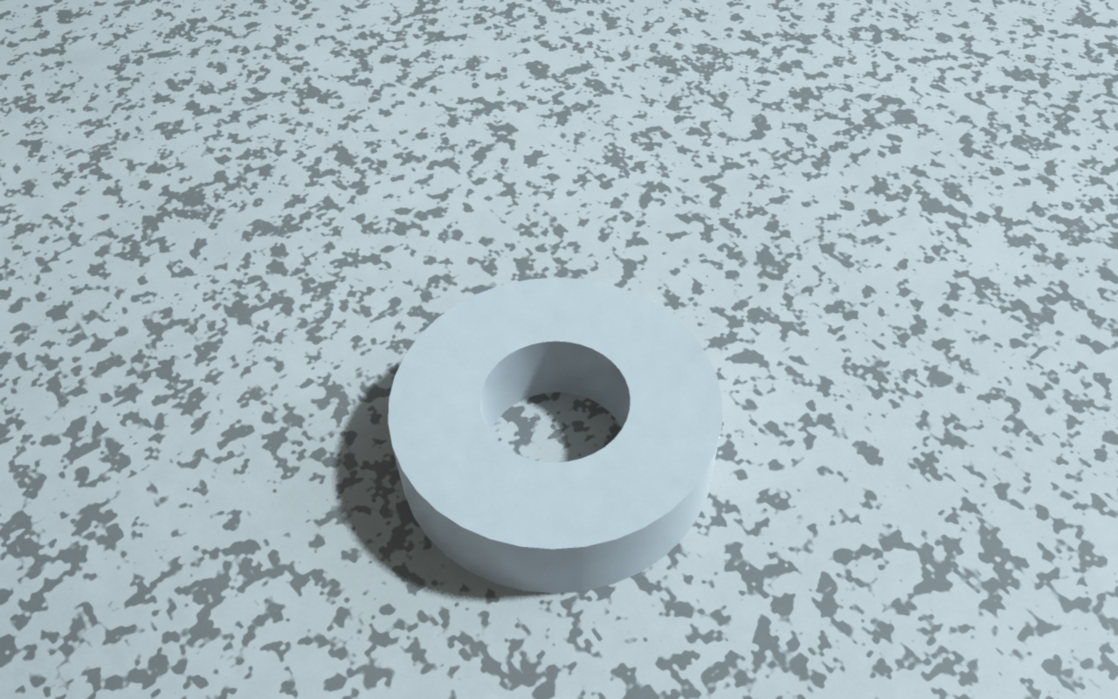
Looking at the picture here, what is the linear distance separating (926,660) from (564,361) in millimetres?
97

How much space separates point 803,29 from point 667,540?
201mm

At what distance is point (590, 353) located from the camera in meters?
0.223

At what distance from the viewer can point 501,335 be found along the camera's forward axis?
0.224 meters

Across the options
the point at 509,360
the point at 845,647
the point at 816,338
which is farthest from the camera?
the point at 816,338

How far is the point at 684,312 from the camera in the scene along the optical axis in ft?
0.831

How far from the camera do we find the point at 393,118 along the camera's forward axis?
30.5cm

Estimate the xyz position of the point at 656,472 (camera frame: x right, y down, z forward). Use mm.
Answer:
(20, 25, 201)

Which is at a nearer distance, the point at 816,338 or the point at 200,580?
the point at 200,580

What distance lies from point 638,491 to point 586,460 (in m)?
0.013

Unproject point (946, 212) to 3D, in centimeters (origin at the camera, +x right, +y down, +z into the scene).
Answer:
(10.6, -3.8, 27.5)

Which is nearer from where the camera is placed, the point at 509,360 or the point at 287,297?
the point at 509,360

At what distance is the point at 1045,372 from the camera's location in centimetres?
24.0

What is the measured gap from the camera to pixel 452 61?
32.3 cm

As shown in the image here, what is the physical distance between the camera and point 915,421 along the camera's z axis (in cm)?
23.1

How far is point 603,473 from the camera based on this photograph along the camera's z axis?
0.660 ft

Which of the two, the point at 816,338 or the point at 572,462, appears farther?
the point at 816,338

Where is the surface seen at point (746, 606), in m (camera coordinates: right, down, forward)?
(0.038, 0.052, 0.203)

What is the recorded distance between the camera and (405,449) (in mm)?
205

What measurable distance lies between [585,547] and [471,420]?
38 millimetres

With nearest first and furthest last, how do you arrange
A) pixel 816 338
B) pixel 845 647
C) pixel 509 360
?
pixel 845 647
pixel 509 360
pixel 816 338

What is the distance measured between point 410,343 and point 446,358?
0.100 feet

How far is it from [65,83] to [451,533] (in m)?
0.217
